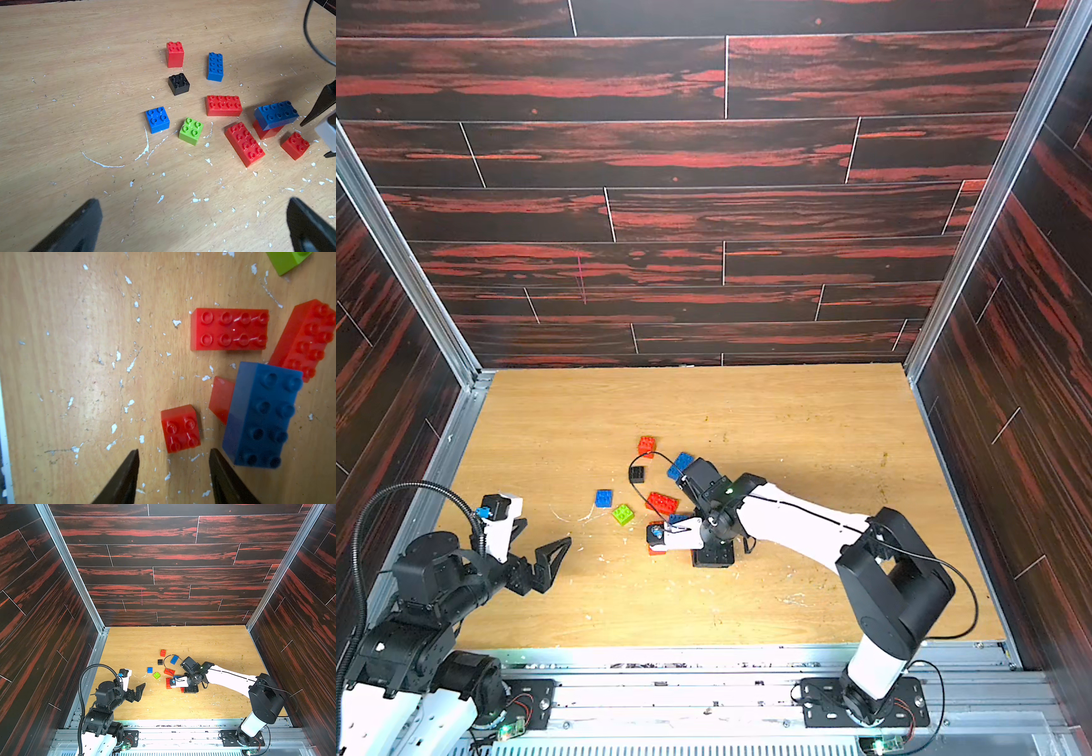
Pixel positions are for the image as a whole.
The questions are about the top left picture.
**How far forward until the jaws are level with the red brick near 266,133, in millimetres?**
Still 200 millimetres.

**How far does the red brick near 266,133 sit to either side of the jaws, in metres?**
Approximately 0.133 metres right.

